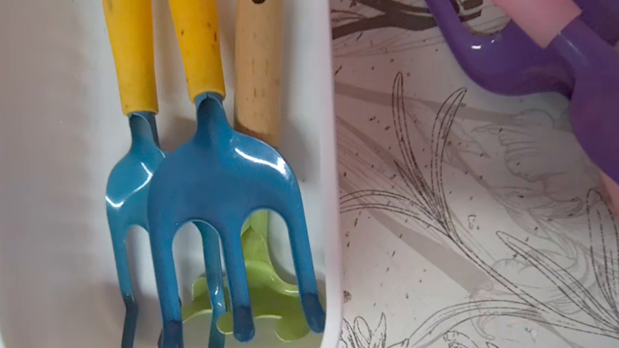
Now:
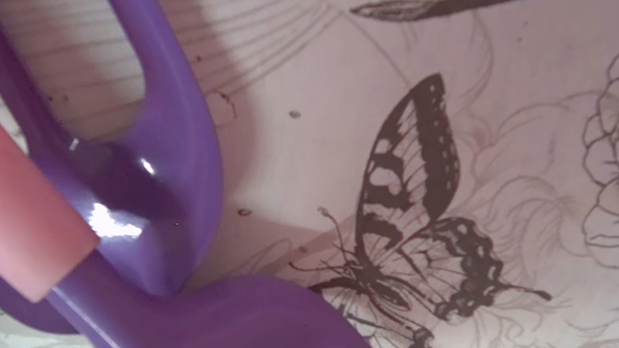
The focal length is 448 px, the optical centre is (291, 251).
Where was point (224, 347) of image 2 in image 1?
out of view
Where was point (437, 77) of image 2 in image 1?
out of view
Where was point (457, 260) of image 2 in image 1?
out of view
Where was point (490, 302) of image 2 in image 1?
out of view
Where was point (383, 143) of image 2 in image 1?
out of view
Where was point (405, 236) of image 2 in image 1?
out of view
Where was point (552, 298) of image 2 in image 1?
out of view
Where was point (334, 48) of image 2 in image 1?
out of view
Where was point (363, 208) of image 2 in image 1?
out of view
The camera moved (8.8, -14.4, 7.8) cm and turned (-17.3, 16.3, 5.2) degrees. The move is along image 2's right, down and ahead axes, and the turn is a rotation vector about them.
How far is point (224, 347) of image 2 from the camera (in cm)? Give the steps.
Same point in image 1: out of view, so can't triangulate
Depth ≈ 9.3 cm
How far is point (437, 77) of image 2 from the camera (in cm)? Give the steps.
Same point in image 1: out of view, so can't triangulate
Depth ≈ 10.1 cm
